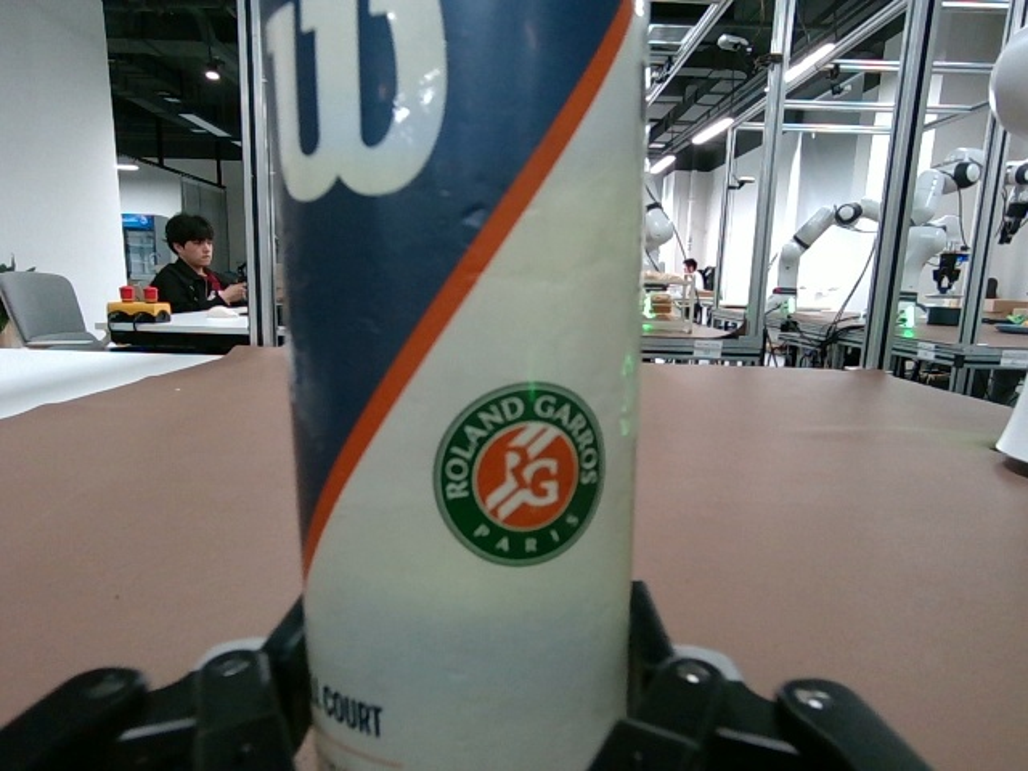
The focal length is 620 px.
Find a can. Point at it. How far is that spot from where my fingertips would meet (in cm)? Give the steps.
Where the fingertips would meet: at (479, 627), depth ≈ 16.4 cm
Can: at (458, 140), depth ≈ 8.7 cm
Forward = object depth - fingertip depth = 8.7 - 16.4 = -7.7 cm
Right of the fingertips ≈ 0.2 cm
Down from the fingertips ≈ -9.8 cm
Distance = √(forward² + right² + down²) = √((-7.7)² + 0.2² + (-9.8)²) = 12.5 cm
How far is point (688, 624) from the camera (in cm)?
28.4
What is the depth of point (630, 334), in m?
0.106
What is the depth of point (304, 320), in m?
0.100
